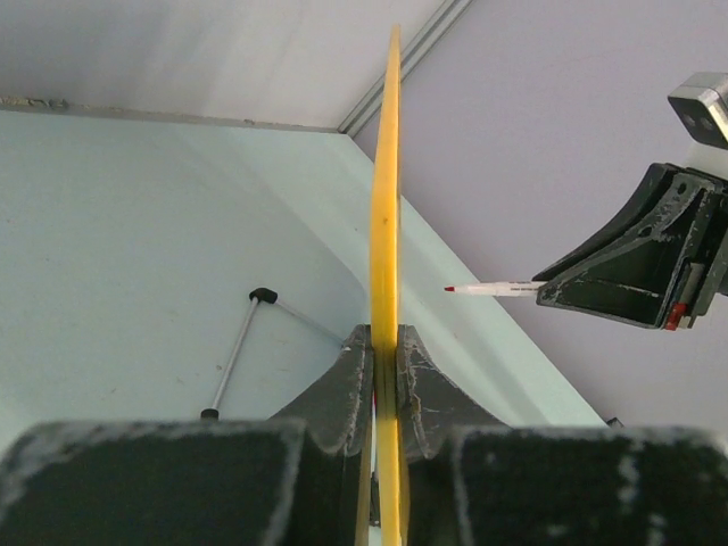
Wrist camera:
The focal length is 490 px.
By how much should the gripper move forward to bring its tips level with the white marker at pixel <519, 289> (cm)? The white marker at pixel <519, 289>: 12.8 cm.
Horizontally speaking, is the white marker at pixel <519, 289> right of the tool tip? yes
